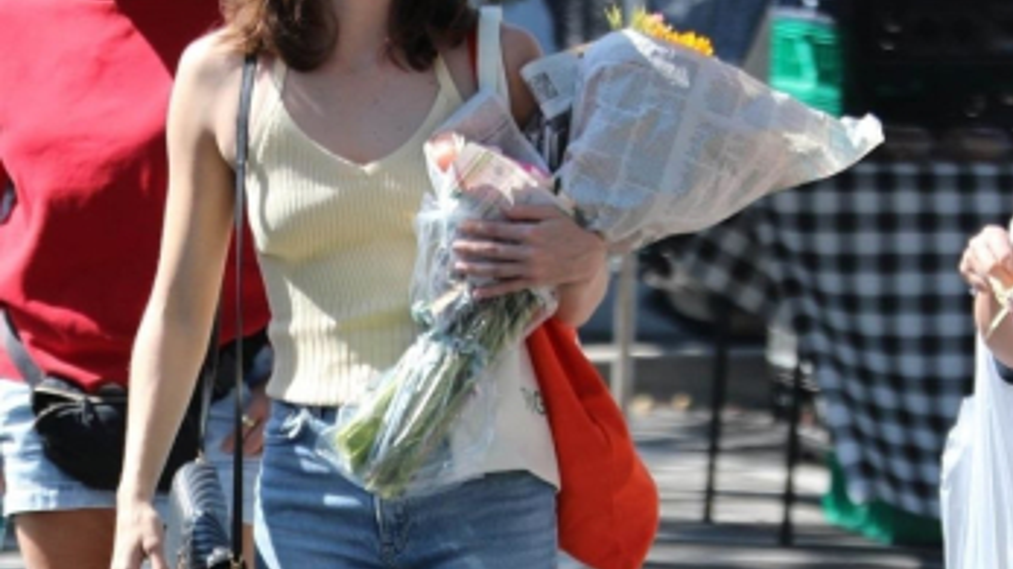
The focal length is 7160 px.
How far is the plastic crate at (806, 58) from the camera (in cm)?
2125.0
